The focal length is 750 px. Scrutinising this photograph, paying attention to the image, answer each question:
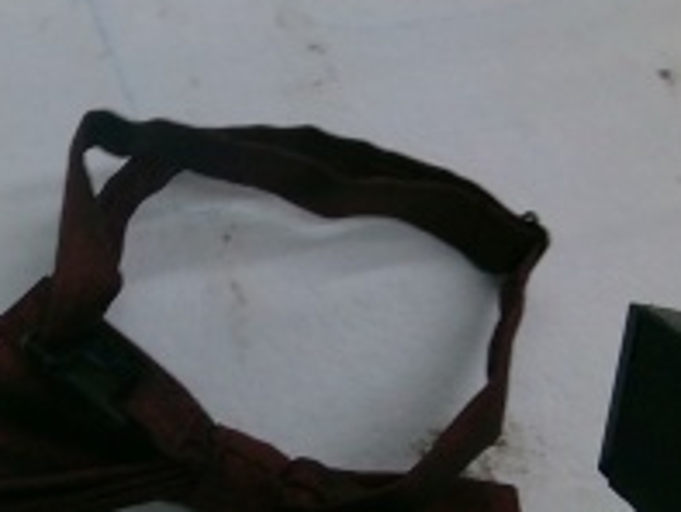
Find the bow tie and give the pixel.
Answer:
[271, 503]

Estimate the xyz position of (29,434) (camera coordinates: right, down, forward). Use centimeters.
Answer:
(-6.1, 3.5, 13.7)

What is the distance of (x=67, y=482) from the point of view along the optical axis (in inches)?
5.30

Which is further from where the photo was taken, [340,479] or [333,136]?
[333,136]

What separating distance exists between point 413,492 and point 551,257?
0.296ft

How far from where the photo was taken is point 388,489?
141 mm

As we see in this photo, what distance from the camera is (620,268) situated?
0.706ft

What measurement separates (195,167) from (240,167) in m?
0.011

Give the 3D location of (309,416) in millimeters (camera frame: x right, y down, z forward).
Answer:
(-7, 35, 166)

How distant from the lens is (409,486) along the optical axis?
0.142 meters

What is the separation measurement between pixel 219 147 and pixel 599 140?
119 millimetres

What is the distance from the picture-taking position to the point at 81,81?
0.199m

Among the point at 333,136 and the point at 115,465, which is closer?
the point at 115,465

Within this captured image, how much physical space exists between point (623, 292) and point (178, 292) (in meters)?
0.116

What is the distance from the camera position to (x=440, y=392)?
0.179 meters

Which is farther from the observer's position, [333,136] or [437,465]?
[333,136]

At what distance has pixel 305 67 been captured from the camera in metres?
0.225

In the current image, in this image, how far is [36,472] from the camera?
13.5 cm
